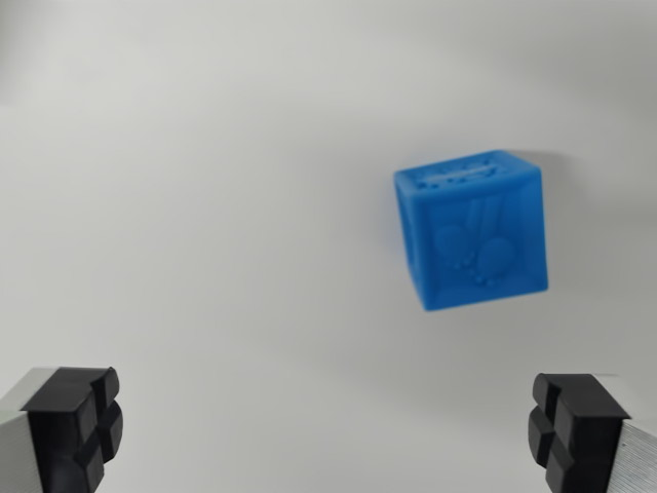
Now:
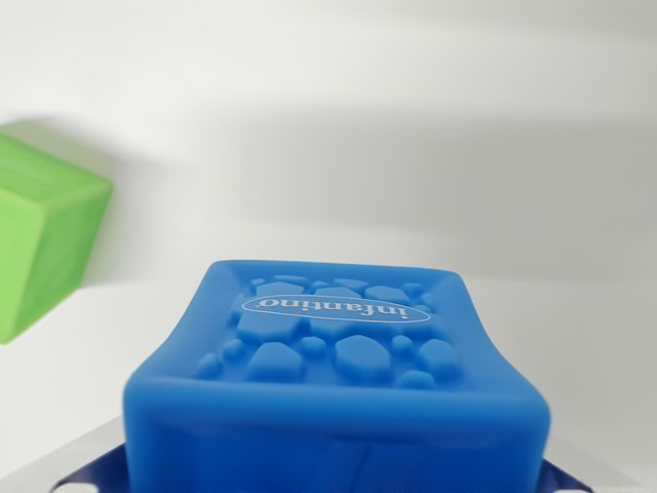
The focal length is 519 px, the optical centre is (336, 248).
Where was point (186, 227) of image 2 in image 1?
[40, 64]
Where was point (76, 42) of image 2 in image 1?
out of view
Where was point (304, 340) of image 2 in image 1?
moved
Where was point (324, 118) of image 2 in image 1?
out of view
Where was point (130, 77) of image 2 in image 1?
out of view
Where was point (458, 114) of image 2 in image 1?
[304, 19]
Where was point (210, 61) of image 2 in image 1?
out of view
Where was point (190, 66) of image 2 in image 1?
out of view
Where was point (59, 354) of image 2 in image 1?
out of view
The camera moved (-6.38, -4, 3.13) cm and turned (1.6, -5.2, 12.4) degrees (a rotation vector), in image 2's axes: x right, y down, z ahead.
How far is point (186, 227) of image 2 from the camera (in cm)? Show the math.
Match in image 1: (40, 64)
Lens distortion: small
With the camera's turn undone = (40, 64) rotated by (-1.6, 5.2, -12.4) degrees = (72, 147)
Parallax in x = 72 - 186 = -114 px
Pixels from centre = 72 - 336 = -264 px
Depth = (focal length * move right - pixels from centre * move ahead) / parallax = (519 * (-6.38) - (-264) * 3.13) / (-114) = (-3311.22 - (-826.32)) / (-114) = -2484.9 / (-114) = 21.8 cm
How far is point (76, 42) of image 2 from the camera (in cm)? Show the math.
Match in image 1: out of view, so can't triangulate
Estimated depth: about 20.3 cm
